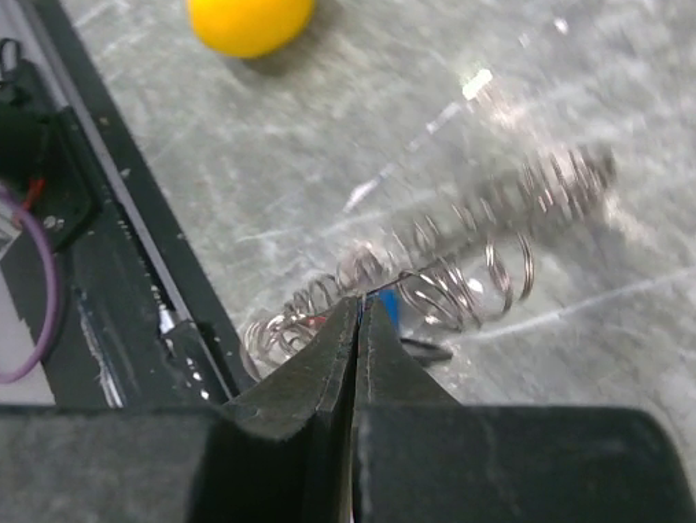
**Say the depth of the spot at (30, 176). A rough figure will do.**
Estimated at 0.45m.

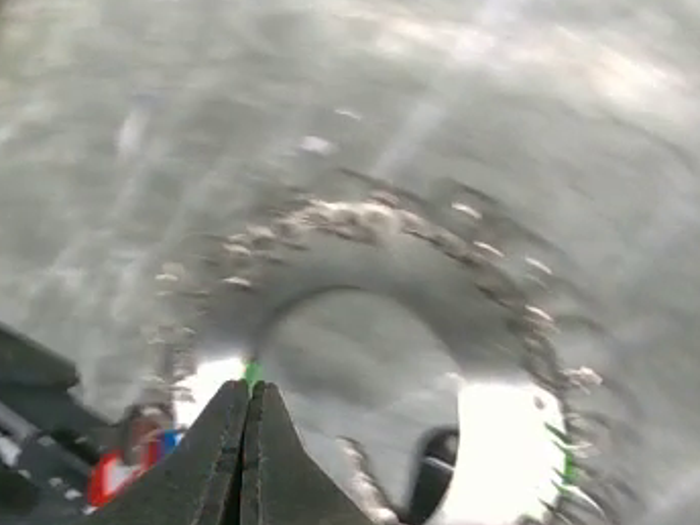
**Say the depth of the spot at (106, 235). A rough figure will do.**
Estimated at 0.32m.

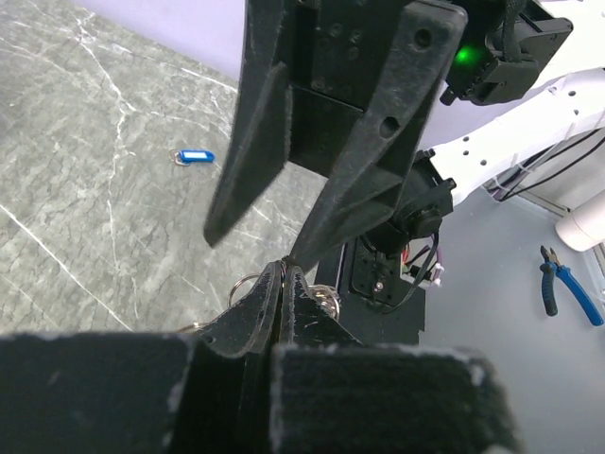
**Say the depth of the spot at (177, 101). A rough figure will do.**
Estimated at 0.57m.

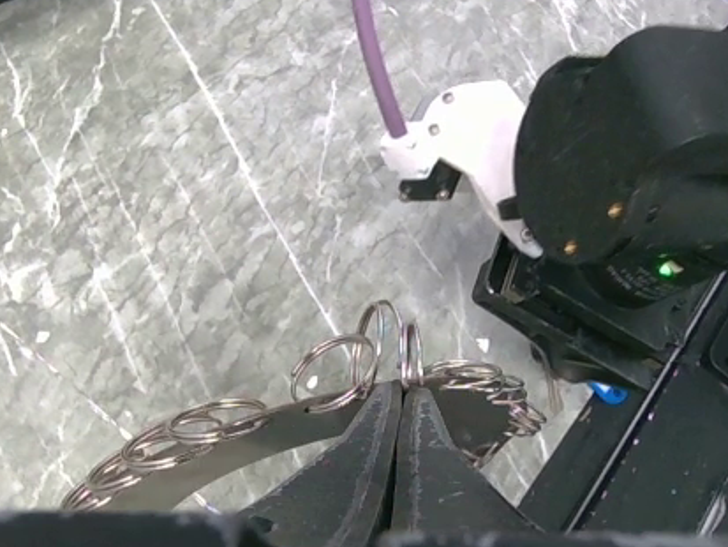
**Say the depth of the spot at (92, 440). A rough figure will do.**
Estimated at 0.36m.

